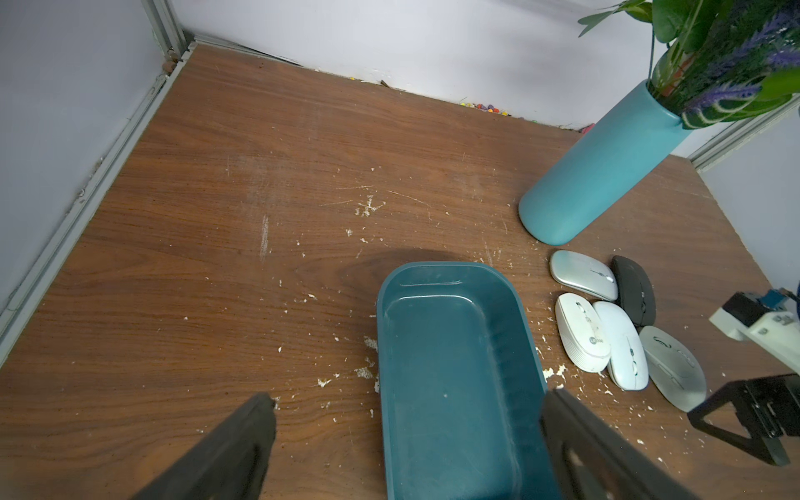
* **lateral gap from the jaws to the vase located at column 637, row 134:** right: 10 inches
* **the vase forward separation from the gripper tips along the gripper's pointing direction:** 10 inches
* **Image-frame vertical shift to point the gripper at the vase:** up
